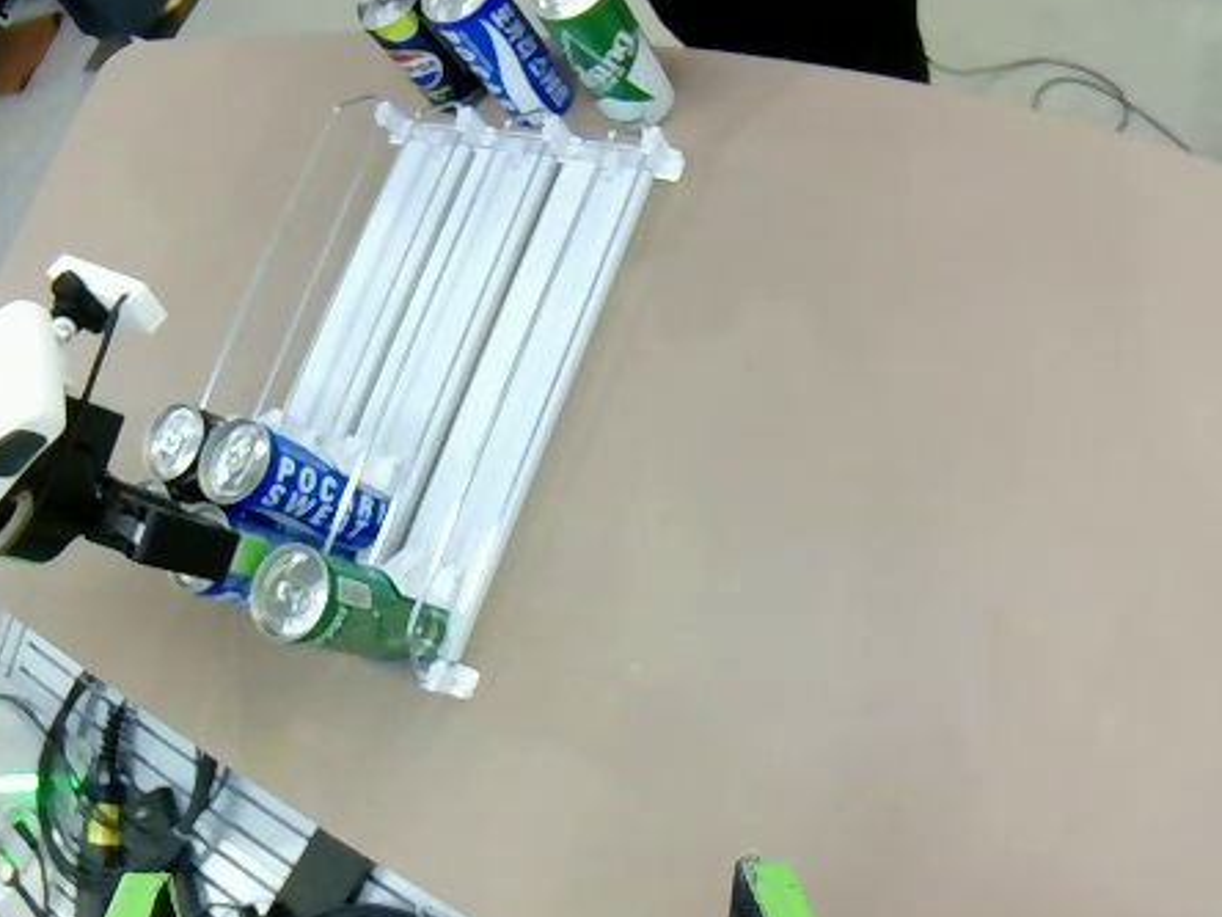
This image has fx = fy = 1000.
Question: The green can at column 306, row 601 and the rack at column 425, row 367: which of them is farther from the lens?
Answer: rack

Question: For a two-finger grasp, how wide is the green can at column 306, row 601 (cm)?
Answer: 4.8

